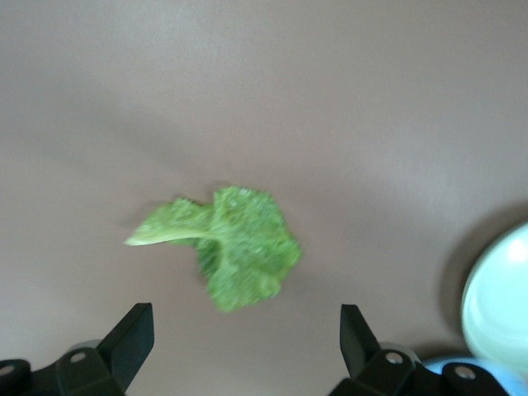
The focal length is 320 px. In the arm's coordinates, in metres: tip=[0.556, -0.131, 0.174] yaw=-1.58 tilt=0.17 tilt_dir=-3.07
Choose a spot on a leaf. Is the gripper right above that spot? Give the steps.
Leaf: pixel (242, 241)
Where the gripper would land: (253, 221)
Gap right in the image ≈ -0.012 m
Gap up in the image ≈ -0.019 m
Image right, in the arm's axes = (cos(yaw), sin(yaw)) = (cos(-1.58), sin(-1.58)) = (-0.009, -1.000)
Image up, in the arm's axes = (-sin(yaw), cos(yaw)) = (1.000, -0.009)
Move = gap right × image right + gap up × image up = -0.012 × (-0.009, -1.000) + (-0.019) × (1.000, -0.009) = (-0.019, 0.012) m
New position = tip + move = (0.556, -0.131) + (-0.019, 0.012) = (0.537, -0.119) m
Distance to move = √((-0.019)² + 0.012²) = 0.022 m
Lined up (within 0.02 m)? 0.022 ≥ 0.02, so no
